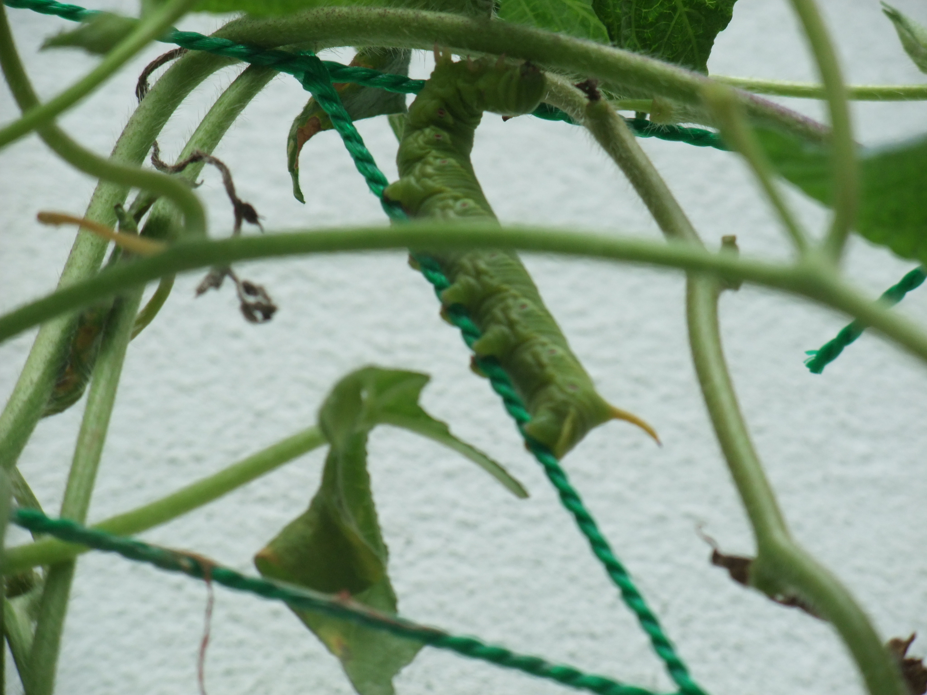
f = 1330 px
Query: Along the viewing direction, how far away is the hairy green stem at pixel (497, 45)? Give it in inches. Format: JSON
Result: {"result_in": 8.3}
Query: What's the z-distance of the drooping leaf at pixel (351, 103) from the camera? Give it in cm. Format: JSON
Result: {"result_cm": 24.1}
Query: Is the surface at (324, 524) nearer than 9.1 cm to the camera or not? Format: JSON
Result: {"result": false}
